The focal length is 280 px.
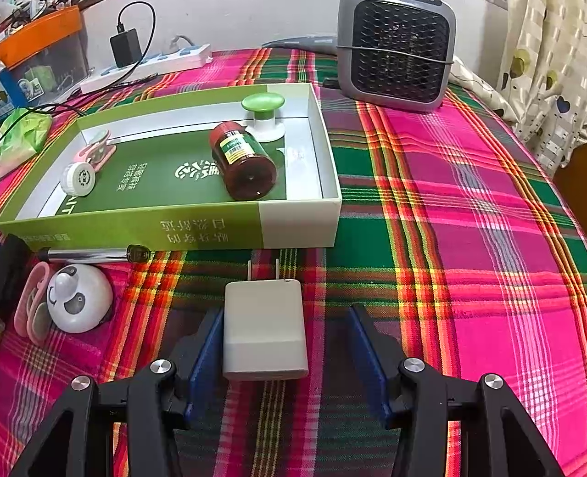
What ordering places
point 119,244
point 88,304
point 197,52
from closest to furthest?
1. point 88,304
2. point 119,244
3. point 197,52

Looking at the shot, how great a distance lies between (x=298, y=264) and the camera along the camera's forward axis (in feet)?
0.472

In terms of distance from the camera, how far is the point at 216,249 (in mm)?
148

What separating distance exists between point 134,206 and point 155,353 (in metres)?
0.104

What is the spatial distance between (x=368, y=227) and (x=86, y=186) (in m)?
0.207

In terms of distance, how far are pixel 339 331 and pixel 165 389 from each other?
0.079 meters

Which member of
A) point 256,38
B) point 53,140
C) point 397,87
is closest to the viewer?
point 397,87

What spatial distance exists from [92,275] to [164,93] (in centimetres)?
26.4

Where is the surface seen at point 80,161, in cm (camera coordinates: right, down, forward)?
(-16.4, -6.0, 16.7)

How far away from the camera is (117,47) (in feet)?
1.089

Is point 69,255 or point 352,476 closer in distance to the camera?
point 352,476

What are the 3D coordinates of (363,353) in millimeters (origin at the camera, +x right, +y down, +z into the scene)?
(25, 40, 92)

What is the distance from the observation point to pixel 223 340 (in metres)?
0.103

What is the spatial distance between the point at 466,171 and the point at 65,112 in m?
0.556

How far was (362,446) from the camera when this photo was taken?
8.8 centimetres

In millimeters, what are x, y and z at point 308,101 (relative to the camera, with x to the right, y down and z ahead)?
(14, -117, 222)

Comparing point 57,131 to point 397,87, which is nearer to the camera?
point 397,87

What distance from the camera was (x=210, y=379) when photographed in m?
0.084

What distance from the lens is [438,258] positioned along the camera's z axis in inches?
5.71

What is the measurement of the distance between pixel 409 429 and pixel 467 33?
77.9 cm

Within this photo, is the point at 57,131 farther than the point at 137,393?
Yes

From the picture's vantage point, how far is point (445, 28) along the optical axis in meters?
0.179

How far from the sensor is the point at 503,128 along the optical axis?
0.268 m
